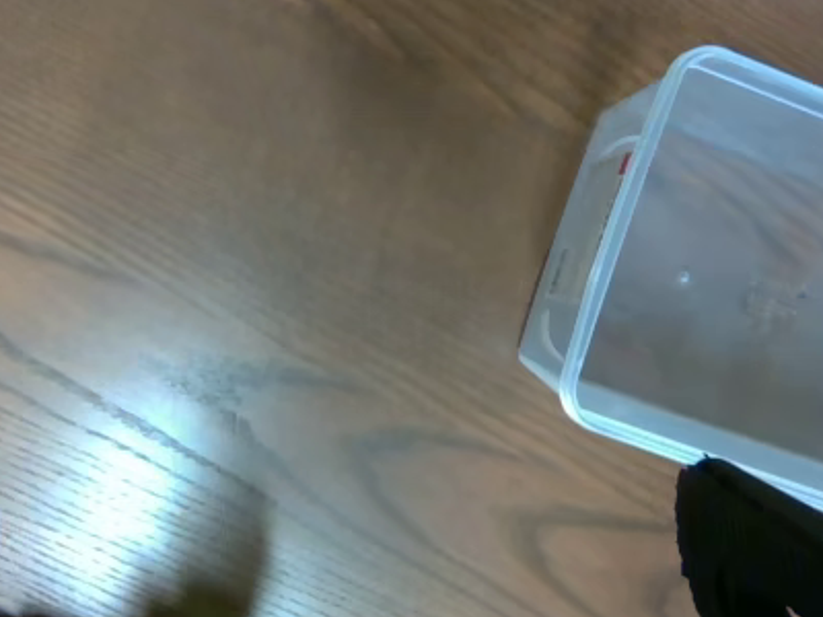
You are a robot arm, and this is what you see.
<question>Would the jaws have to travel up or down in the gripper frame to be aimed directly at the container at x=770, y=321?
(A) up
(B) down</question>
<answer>B</answer>
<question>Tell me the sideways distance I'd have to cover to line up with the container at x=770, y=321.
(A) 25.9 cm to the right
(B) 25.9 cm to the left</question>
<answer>A</answer>
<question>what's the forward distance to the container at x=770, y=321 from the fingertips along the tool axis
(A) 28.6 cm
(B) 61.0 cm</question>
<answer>A</answer>
